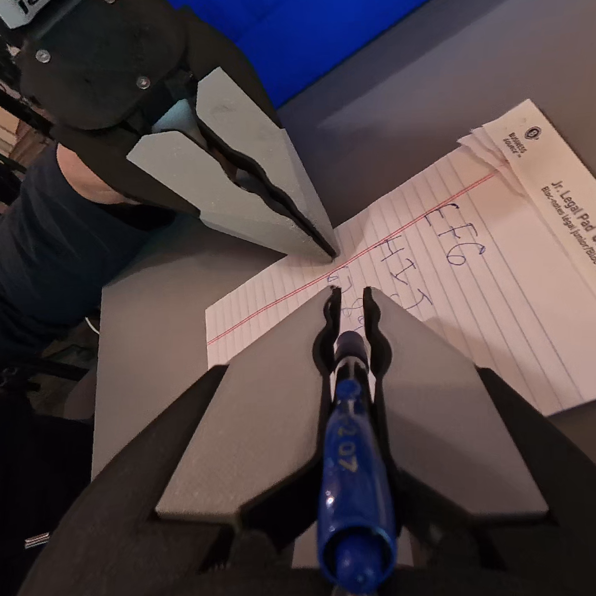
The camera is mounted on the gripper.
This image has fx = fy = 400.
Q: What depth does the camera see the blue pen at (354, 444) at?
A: 0.062 m
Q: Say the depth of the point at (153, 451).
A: 0.076 m
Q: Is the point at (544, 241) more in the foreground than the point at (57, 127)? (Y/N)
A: Y
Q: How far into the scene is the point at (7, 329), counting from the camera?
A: 0.415 m
